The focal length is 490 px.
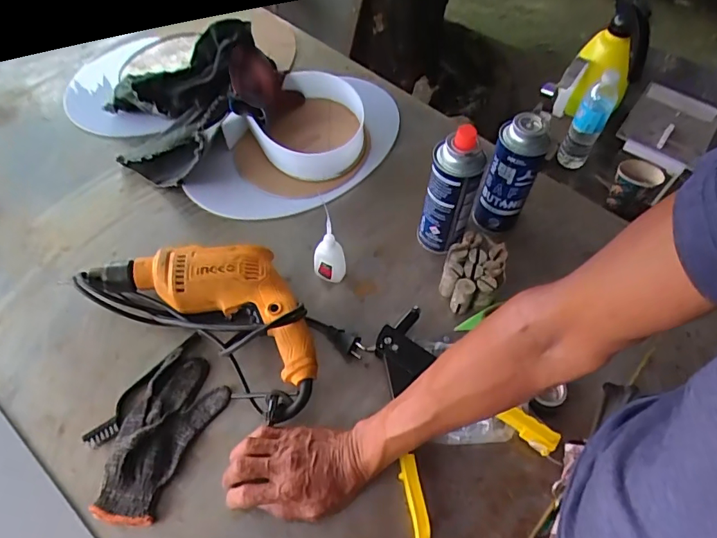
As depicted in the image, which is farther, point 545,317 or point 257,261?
point 257,261

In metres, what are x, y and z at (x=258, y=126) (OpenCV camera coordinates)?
(-0.153, -0.219, 0.759)

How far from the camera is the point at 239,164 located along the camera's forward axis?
0.865 metres

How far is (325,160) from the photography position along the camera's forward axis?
2.423 ft

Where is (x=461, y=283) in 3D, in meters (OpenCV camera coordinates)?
(0.132, 0.019, 0.620)

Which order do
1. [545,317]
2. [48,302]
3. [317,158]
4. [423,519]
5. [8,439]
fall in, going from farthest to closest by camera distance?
[317,158] → [48,302] → [8,439] → [423,519] → [545,317]

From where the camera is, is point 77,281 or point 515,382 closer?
point 515,382

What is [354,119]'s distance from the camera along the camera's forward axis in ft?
2.645

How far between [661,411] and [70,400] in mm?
603

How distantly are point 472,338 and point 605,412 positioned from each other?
7.59 inches

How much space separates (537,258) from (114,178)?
2.116 ft

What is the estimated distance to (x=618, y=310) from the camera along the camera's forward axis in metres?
0.313

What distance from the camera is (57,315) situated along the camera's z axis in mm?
627

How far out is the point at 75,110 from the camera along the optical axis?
2.686 feet

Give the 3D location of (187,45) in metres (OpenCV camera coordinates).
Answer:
(-0.314, -0.409, 0.910)

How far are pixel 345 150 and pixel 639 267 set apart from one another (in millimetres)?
498

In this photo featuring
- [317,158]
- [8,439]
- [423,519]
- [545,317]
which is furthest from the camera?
[317,158]

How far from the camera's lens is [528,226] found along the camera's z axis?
28.42 inches

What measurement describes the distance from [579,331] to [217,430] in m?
0.407

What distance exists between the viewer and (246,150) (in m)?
0.829

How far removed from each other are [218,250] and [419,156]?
1.252ft

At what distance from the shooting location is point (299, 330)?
582 millimetres

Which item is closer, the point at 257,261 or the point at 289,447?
the point at 289,447
